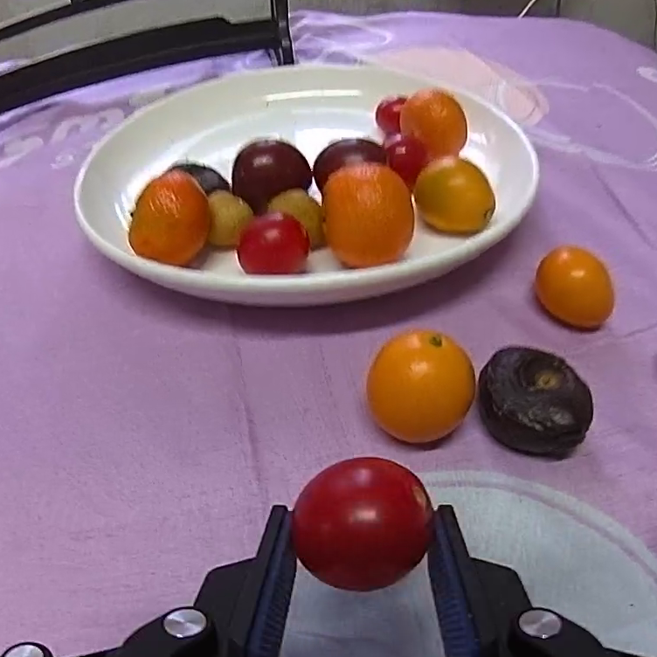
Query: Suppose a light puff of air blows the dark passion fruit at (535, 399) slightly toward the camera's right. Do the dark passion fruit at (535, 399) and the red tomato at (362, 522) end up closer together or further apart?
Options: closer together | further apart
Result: further apart
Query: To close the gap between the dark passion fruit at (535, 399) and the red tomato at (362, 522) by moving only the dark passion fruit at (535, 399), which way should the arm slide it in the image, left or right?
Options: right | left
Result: left
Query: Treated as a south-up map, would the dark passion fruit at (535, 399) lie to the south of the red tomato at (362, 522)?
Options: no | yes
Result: yes
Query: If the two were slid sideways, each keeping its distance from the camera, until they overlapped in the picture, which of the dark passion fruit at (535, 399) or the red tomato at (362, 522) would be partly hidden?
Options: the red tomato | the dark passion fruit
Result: the dark passion fruit
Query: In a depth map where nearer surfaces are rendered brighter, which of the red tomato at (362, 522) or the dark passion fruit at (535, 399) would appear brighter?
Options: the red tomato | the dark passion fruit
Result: the red tomato
